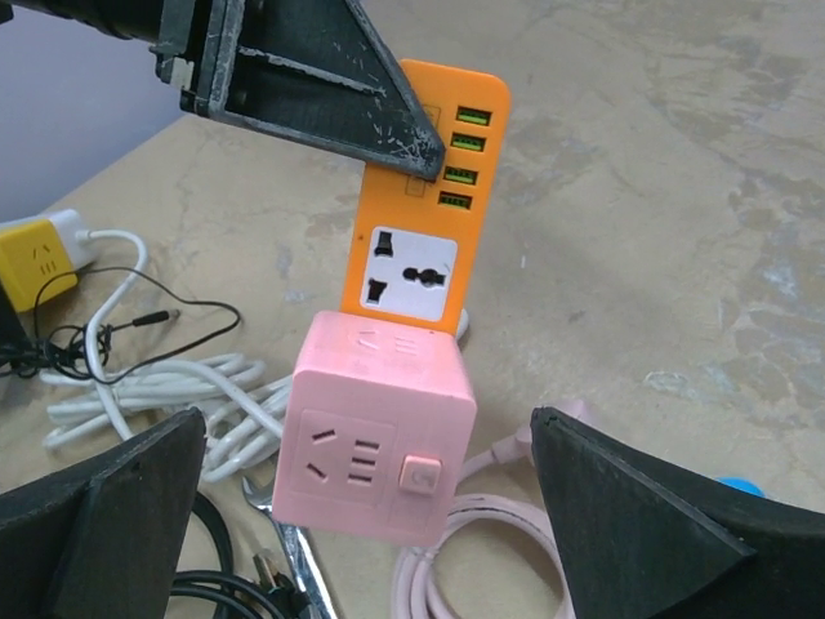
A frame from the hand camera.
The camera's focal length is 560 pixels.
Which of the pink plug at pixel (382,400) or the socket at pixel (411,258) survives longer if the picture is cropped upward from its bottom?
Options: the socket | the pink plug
the socket
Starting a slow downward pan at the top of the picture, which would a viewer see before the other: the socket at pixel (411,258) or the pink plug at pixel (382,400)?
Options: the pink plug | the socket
the socket
